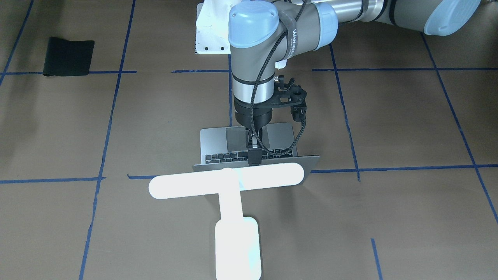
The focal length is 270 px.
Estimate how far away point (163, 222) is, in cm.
77.0
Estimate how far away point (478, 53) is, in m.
1.09
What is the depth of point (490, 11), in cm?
119.3
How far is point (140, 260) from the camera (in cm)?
72.5
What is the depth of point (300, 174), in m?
0.49
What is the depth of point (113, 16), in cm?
107.9
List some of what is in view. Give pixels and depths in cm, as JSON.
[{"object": "grey laptop", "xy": [223, 147], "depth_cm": 86.1}, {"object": "black mouse pad", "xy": [64, 58], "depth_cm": 98.2}, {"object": "white desk lamp", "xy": [238, 238], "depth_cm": 43.5}]
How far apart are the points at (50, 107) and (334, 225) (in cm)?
99.6
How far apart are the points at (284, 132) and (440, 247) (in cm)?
56.2
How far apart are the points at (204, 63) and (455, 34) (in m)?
1.05
